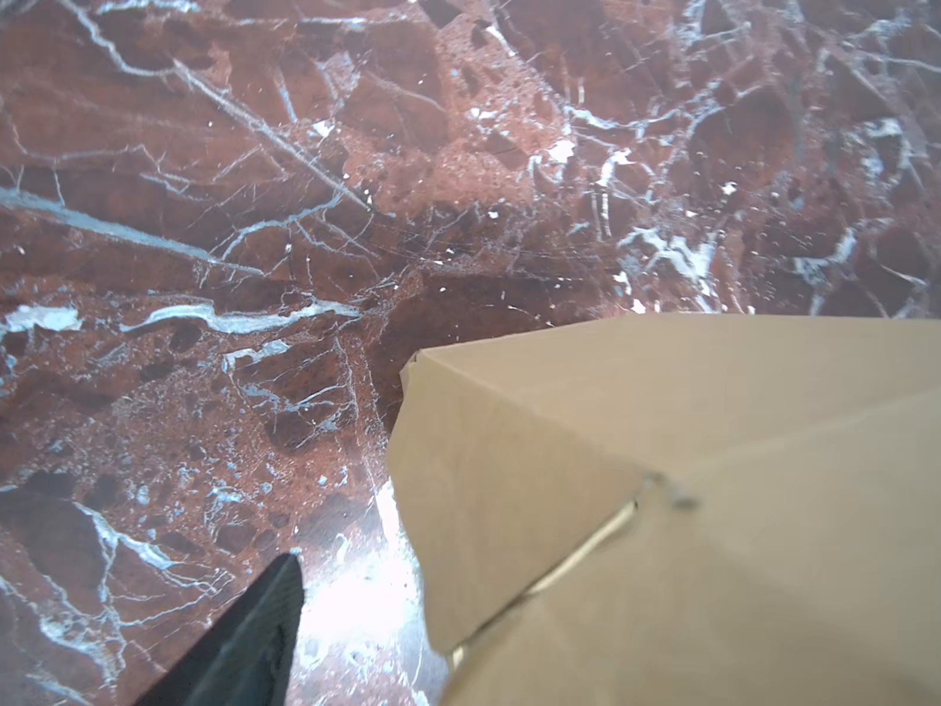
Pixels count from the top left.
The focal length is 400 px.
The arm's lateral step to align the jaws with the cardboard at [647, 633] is 3.5 cm right.
